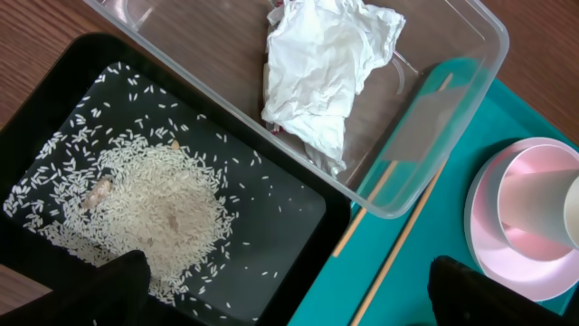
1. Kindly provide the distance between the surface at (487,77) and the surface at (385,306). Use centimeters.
~24.3 cm
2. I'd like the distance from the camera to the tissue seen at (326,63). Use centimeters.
The camera is 24.6 cm from the tissue seen at (326,63).
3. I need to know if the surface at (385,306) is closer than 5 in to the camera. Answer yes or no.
No
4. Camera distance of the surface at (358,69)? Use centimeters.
The surface at (358,69) sits about 27.1 cm away.
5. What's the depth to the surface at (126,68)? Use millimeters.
Looks like 264 mm.
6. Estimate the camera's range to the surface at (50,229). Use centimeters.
It's 25.2 cm away.
